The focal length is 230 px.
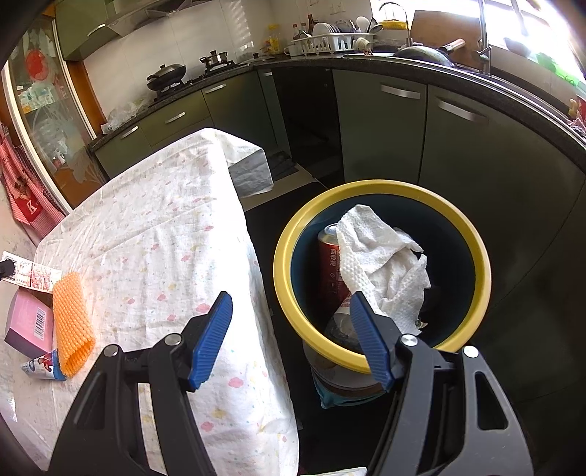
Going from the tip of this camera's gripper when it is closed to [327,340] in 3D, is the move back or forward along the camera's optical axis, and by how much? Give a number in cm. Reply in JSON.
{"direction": "forward", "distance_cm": 3.7}

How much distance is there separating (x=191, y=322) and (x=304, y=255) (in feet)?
0.624

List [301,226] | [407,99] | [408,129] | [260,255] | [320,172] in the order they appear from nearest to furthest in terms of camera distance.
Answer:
[301,226], [407,99], [408,129], [260,255], [320,172]

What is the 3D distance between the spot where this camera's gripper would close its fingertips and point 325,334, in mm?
125

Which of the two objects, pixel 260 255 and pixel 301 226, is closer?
pixel 301 226

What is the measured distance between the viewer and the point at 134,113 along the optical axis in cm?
123.9

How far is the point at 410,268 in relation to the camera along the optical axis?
21.9 cm

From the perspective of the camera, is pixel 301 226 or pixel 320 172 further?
pixel 320 172

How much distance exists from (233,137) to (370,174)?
1.787 feet

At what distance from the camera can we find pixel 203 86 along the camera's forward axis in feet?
3.760

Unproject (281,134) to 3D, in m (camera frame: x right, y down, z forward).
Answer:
(-0.062, -0.733, 1.453)

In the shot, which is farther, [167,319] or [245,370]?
[167,319]

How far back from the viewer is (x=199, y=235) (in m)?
0.209

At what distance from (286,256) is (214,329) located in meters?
0.149

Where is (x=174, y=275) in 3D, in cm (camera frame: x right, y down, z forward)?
(-10.4, 3.1, 18.1)

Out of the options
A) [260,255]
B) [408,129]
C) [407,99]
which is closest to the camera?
[407,99]

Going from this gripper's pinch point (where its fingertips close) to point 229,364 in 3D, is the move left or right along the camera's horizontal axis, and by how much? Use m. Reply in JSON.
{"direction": "left", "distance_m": 0.040}

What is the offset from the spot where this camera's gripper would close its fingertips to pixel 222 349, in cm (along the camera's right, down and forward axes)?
(-4.6, 3.6, 0.2)

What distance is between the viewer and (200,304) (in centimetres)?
15.6

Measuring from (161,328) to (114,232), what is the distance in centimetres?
21.5

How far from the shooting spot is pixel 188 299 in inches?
6.34

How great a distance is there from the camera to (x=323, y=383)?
1.339 ft

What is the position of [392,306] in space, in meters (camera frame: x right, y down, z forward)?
(0.096, 0.063, 0.193)

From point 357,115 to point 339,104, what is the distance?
0.104 meters

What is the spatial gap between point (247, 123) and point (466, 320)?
5.436ft

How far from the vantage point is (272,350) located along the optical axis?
0.659 ft

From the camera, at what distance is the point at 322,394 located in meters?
0.492
